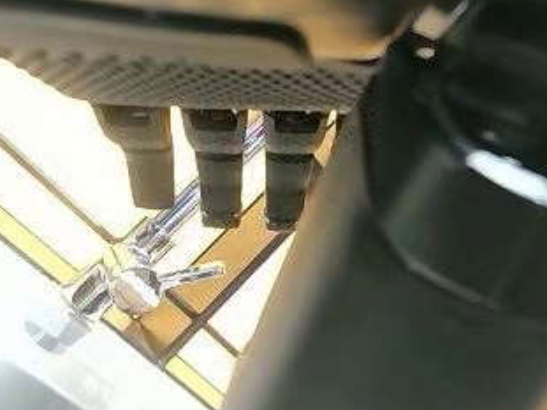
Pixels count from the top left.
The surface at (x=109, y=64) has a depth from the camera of 8 centimetres.
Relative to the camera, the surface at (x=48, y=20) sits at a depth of 7 centimetres.
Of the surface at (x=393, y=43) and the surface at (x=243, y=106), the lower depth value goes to the surface at (x=393, y=43).
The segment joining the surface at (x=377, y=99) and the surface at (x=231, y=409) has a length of 5 centimetres.
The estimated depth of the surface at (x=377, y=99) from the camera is 6 centimetres.
